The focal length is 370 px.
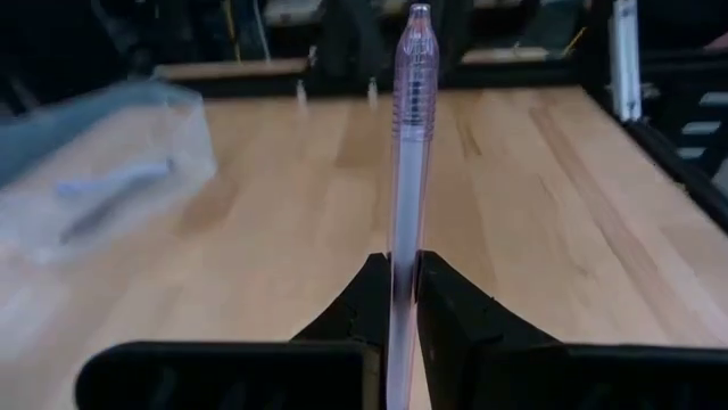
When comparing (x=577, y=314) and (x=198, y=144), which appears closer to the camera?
(x=577, y=314)

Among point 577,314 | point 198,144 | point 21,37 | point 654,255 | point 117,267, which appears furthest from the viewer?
point 21,37

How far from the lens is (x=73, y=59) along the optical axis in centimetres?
286.6

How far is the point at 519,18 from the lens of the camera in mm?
264

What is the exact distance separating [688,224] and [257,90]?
0.548 m

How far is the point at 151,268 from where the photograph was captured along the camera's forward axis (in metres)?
0.302

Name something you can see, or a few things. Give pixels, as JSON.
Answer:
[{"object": "lavender pen", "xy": [406, 171]}]

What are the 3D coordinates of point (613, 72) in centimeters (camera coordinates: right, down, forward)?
(30.8, -17.1, 45.7)

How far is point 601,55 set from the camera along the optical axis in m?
0.491

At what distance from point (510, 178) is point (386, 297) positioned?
0.322 m

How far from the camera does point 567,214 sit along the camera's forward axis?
0.317m

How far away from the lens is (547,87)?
0.529 m

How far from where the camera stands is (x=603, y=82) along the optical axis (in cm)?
50.4

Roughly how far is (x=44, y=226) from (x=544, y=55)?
25.09 inches

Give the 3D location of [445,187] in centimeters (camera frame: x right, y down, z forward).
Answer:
(7.6, -2.1, 36.0)

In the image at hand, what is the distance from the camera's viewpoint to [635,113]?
1.436 ft

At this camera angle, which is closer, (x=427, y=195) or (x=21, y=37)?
(x=427, y=195)

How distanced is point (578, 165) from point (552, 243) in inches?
4.96
